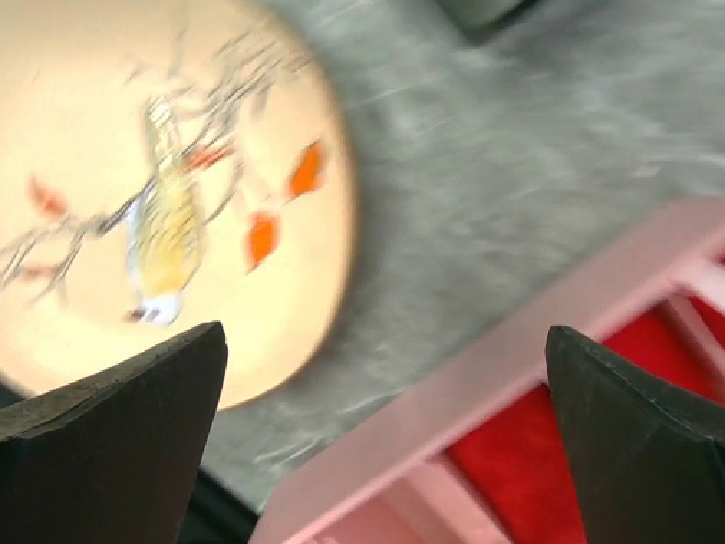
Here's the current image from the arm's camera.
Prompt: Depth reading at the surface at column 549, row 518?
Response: Approx. 23.4 cm.

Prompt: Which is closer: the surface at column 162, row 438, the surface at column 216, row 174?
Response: The surface at column 162, row 438.

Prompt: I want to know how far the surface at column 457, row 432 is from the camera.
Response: Approx. 21.3 cm.

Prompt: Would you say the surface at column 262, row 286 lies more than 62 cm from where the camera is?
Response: Nope.

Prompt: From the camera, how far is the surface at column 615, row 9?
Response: Approx. 24.8 cm.

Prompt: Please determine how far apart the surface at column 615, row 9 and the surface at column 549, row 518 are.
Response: Approx. 22.9 cm.

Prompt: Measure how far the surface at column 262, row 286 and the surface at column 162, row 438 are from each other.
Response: Approx. 15.4 cm.

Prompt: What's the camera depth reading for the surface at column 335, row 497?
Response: Approx. 23.6 cm.

